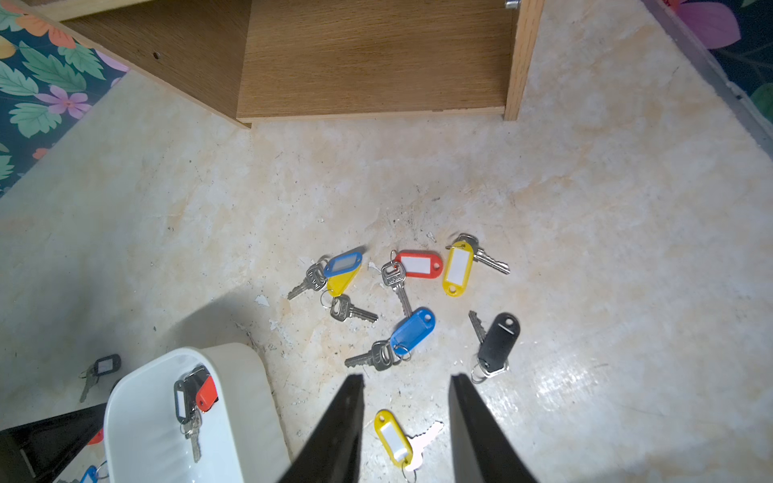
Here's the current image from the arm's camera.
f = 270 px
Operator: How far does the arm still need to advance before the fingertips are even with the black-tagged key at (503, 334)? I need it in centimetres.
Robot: The black-tagged key at (503, 334): 11.5 cm.
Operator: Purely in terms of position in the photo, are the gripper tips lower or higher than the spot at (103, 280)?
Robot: In the photo, the gripper tips appear lower than the spot at (103, 280).
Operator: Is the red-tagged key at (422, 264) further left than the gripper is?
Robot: nope
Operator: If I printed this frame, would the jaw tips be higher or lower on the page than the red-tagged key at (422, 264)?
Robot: The jaw tips are lower in the frame.
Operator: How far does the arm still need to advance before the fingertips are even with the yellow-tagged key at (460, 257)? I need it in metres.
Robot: Roughly 0.154 m ahead of the tips.
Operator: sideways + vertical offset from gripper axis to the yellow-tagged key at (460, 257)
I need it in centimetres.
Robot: The gripper should go 5.9 cm right and 3.9 cm down.
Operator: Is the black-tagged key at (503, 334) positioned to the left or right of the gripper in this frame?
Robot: Right, that's it.
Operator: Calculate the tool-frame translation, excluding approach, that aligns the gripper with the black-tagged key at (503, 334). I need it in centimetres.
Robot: Aligning the claw with the black-tagged key at (503, 334) in the gripper's frame takes 9.4 cm right and 8.9 cm down.
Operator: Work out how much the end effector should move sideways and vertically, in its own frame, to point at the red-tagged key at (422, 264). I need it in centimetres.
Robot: To line the gripper up with the red-tagged key at (422, 264) in its own frame, it should move 2.6 cm right and 5.1 cm down.
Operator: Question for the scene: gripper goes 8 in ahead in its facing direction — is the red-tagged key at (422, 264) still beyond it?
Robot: nope
